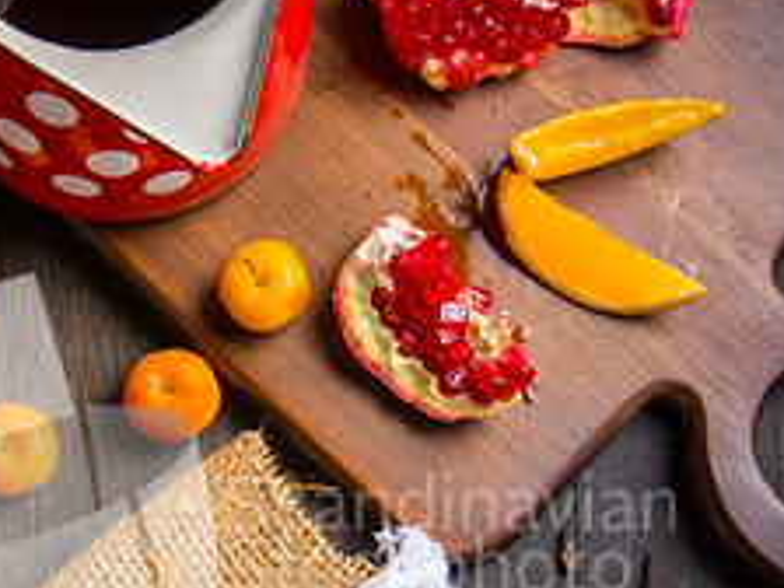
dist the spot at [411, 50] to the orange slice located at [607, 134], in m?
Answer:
0.053 m
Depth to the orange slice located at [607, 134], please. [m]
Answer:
0.395 m
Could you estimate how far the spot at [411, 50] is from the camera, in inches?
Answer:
15.3 in
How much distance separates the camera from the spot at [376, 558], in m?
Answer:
0.393 m
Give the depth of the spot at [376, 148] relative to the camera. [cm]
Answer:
39.5 cm
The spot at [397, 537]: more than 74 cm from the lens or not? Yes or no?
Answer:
No
